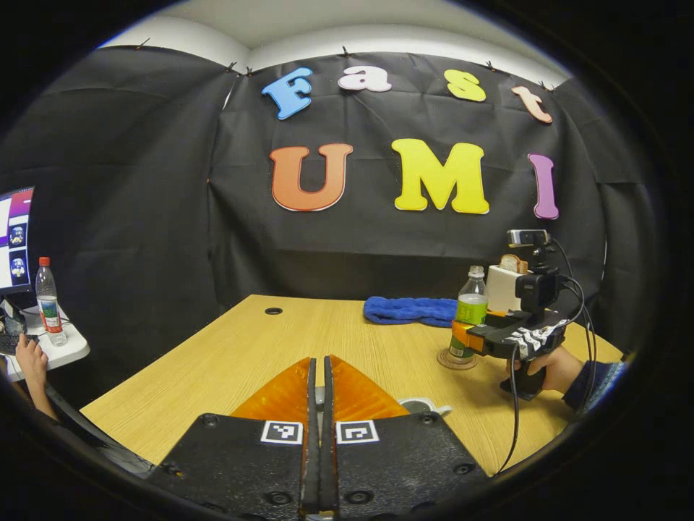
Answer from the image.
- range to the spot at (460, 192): 688mm
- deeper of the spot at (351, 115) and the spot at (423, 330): the spot at (351, 115)
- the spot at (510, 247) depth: 670mm
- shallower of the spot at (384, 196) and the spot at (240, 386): the spot at (240, 386)
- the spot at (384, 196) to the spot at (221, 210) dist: 618mm
